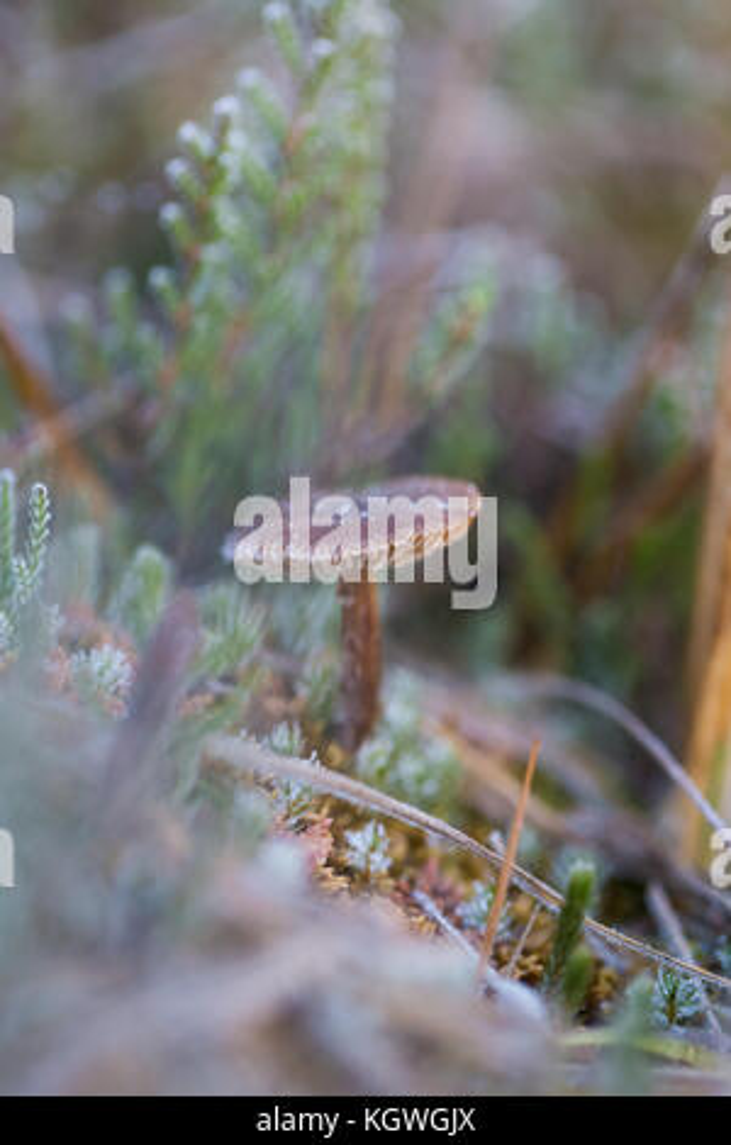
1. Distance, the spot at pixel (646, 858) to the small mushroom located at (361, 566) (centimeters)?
Around 8.3 centimeters
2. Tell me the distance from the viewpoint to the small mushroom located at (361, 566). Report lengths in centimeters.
Around 22.7 centimeters
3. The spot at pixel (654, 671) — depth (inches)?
Around 12.8 inches
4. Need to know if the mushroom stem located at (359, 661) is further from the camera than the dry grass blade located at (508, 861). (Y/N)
Y
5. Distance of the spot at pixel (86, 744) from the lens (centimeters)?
Around 19.0 centimeters
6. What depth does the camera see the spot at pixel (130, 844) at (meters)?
Around 0.181 meters
